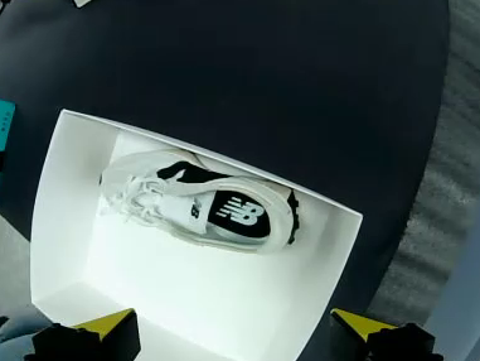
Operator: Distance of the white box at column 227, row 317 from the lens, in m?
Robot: The white box at column 227, row 317 sits about 0.401 m away.
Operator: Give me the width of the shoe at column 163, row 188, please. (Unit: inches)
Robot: Somewhere near 3.5 in.
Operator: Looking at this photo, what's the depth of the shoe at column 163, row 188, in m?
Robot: Roughly 0.316 m from the viewpoint.
